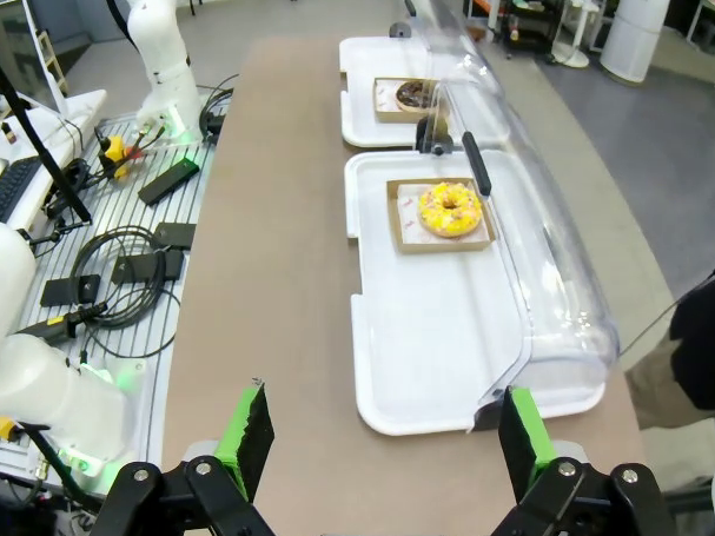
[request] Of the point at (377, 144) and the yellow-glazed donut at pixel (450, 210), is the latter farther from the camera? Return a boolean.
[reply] false
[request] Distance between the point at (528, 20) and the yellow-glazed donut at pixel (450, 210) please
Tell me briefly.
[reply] roughly 9.9 feet
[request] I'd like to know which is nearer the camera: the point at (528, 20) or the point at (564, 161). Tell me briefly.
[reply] I'd say the point at (564, 161).
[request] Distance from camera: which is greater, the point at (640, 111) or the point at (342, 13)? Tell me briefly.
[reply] The point at (342, 13), I'd say.
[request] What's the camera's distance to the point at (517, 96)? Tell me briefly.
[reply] Depth: 8.1 feet.
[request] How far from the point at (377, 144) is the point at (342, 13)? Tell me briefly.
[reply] Close to 10.2 feet.
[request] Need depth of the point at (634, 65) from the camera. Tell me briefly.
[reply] Its depth is about 8.5 feet.
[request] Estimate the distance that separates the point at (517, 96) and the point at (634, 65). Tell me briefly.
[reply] About 4.1 feet.
